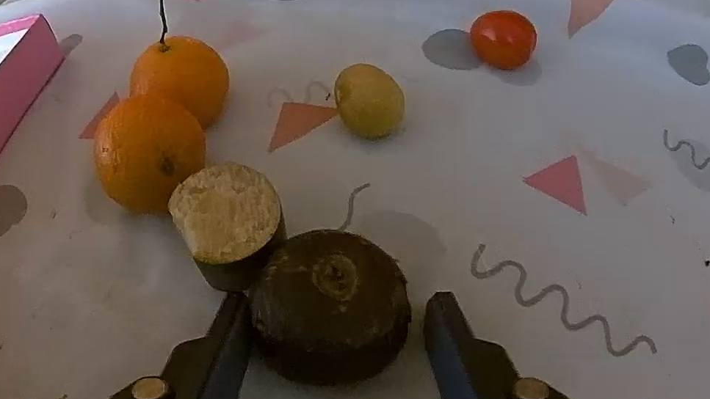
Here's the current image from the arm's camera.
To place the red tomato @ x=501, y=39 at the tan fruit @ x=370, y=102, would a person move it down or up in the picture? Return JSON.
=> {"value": "down"}
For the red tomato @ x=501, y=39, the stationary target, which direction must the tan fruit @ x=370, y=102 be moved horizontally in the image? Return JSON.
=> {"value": "right"}
